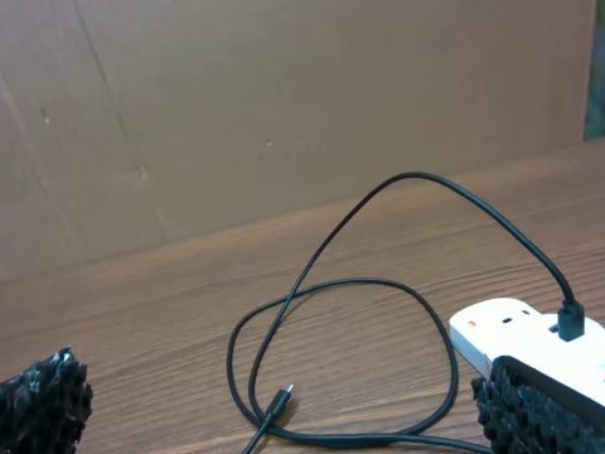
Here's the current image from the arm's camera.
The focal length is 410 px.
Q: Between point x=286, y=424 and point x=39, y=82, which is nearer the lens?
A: Point x=286, y=424
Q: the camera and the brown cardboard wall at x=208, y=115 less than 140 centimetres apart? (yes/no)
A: Yes
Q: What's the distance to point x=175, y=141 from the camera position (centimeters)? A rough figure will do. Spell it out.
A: Fifty-eight centimetres
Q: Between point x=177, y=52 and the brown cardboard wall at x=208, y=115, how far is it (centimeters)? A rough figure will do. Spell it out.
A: Nine centimetres
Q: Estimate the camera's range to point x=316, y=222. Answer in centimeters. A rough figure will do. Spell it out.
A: Sixty centimetres
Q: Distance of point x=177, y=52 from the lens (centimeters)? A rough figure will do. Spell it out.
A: Fifty-four centimetres
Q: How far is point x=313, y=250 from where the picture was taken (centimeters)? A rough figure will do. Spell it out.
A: Fifty-three centimetres
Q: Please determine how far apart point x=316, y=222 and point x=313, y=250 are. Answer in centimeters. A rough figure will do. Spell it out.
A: Eight centimetres
